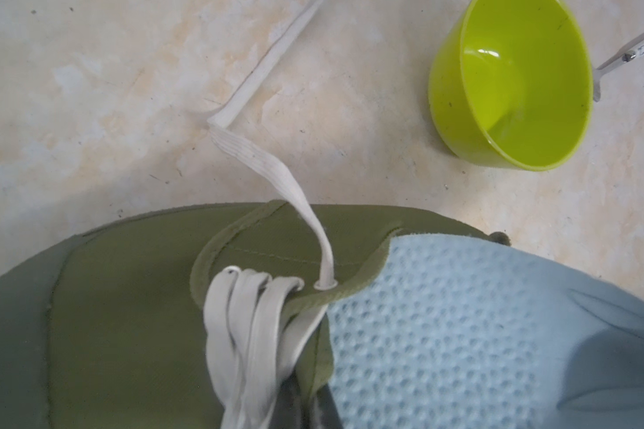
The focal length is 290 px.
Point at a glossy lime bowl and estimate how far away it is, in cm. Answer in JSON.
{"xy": [510, 73], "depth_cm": 21.5}
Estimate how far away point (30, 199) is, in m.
0.143
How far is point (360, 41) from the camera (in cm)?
20.1
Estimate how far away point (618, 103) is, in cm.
28.5
